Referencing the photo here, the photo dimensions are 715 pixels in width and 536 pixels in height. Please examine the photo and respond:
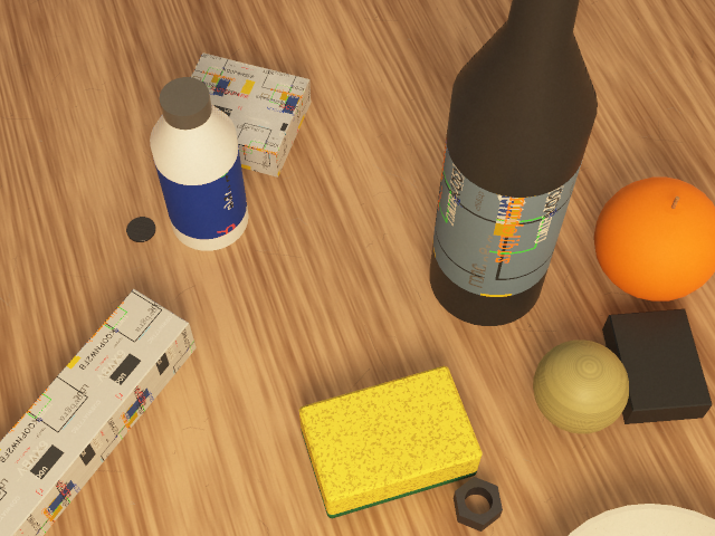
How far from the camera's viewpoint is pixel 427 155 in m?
0.77

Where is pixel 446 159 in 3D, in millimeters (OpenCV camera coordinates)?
(50, -61, 597)

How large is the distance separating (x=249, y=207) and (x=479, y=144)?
0.24 meters

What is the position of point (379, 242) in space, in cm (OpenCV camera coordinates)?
(1.5, -1.7, 73.5)

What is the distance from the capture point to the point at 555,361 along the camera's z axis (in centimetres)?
63.5

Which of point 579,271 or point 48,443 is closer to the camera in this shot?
point 48,443

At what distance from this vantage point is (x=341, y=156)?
2.533ft

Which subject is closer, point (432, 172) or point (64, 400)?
point (64, 400)

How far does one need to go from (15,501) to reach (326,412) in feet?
0.61

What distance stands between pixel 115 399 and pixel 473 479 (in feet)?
0.72

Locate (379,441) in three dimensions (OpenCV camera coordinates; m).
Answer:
(0.013, 0.102, 0.625)

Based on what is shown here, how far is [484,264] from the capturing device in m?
0.64

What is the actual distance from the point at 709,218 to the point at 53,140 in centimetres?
46.1

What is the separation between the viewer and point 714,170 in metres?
0.77

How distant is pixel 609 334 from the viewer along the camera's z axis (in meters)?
0.69

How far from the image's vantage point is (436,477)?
0.63 meters

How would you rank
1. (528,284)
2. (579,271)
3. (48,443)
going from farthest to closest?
(579,271) → (528,284) → (48,443)

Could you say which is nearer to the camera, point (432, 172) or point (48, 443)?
point (48, 443)

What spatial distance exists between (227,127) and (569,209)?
25.1 cm

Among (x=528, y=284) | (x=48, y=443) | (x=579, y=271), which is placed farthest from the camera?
(x=579, y=271)

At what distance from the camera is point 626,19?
841 mm

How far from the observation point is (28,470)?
0.61 m

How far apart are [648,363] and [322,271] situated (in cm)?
21.9
